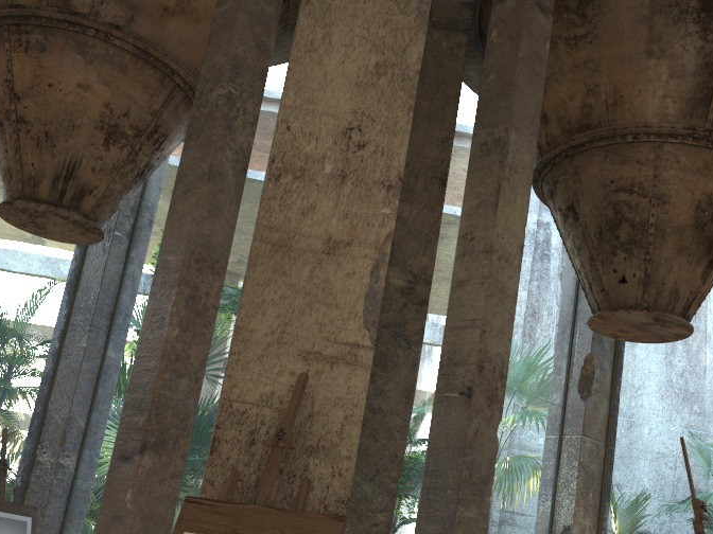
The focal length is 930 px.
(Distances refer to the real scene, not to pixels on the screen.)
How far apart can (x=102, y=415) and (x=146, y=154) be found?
28.8 m

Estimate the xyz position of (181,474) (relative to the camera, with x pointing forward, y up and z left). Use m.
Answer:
(5.46, -1.23, 1.03)

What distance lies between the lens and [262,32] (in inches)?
251

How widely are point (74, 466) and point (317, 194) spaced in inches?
242

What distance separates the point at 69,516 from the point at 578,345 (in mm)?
27489

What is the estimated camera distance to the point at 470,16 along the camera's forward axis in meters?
8.52

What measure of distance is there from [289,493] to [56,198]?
13.3 ft

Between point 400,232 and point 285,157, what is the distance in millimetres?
3775

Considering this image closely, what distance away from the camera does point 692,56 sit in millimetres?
6877

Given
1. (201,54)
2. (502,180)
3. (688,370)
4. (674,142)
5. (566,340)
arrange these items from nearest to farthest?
(502,180) < (674,142) < (201,54) < (566,340) < (688,370)

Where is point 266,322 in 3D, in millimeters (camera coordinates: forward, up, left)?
(4122, -248, 395)

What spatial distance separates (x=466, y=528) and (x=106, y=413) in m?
30.9

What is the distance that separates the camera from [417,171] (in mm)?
8285

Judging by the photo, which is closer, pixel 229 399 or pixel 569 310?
pixel 229 399

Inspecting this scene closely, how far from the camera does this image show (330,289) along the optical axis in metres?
4.19

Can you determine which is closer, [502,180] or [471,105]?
[502,180]

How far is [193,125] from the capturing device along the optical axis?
6.16 m

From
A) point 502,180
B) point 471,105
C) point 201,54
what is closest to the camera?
point 502,180

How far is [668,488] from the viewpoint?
155 ft

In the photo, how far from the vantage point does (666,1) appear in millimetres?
6889

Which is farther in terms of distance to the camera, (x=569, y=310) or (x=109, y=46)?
(x=569, y=310)

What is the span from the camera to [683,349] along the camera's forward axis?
50.1 metres

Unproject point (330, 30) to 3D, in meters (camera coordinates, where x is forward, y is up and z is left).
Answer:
(4.62, 1.13, 0.12)
